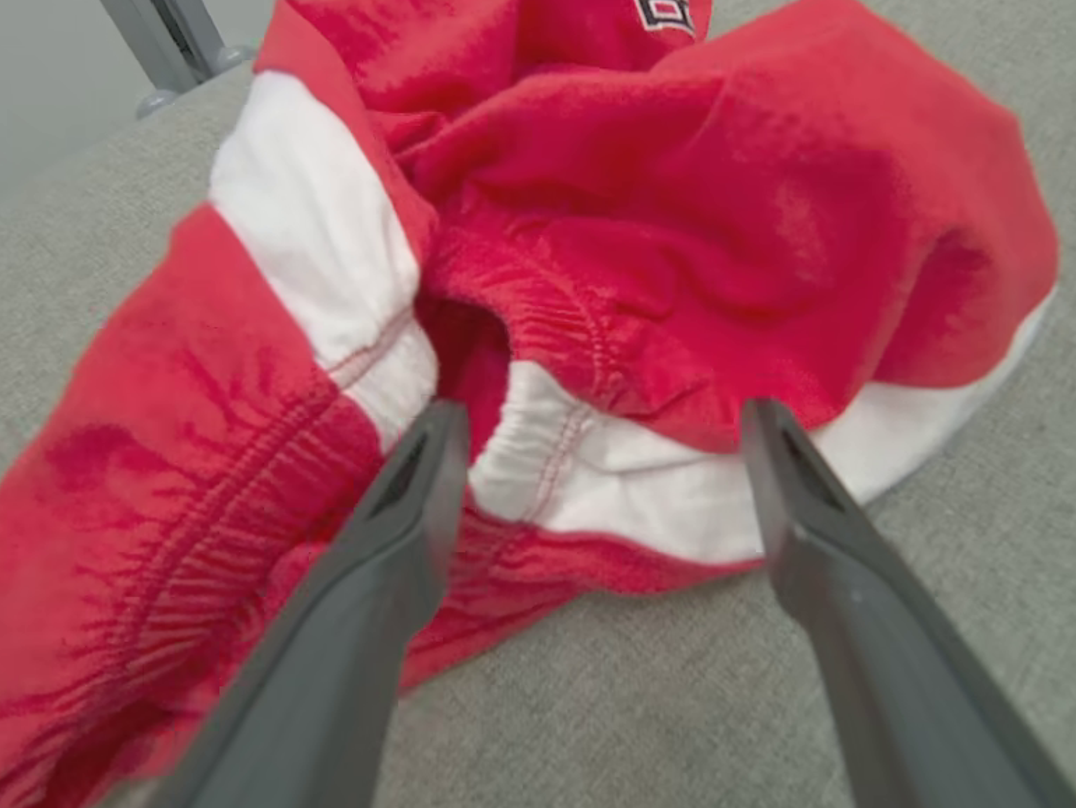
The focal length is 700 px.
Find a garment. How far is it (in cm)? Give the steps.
Pixel: (594, 185)
Opposite edges: (5, 478), (993, 101)
Size in the image = √((993 − 5)² + (478 − 101)²) = 1057 px
Physical size ≈ 17.2 cm
Distance = focal length × physical size ÷ size in the image = 700 × 17.2 ÷ 1057 = 11.4 cm
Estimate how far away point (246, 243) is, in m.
0.12
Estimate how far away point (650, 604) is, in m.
0.14
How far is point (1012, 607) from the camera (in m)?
0.14
